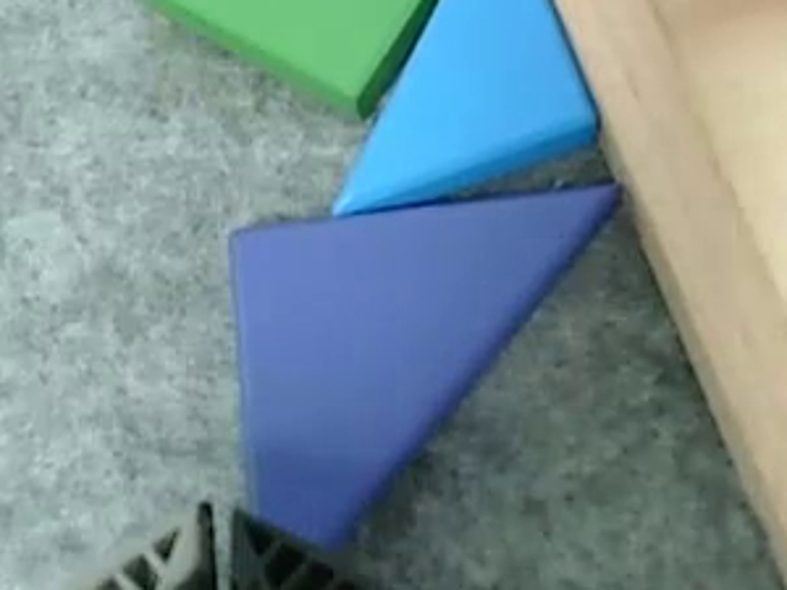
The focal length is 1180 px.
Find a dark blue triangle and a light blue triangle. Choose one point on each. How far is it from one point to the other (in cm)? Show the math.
Dark blue triangle: at (373, 318), depth ≈ 13.9 cm
Light blue triangle: at (491, 100), depth ≈ 14.3 cm
Offset across the image ≈ 3.0 cm
Depth offset = 14.3 - 13.9 = 0.4 cm
Total distance = √(offset across the image² + depth offset²) = √(3.0² + 0.4²) = 3.0 cm
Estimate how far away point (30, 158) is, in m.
0.158
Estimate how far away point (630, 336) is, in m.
0.144
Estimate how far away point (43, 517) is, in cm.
14.8
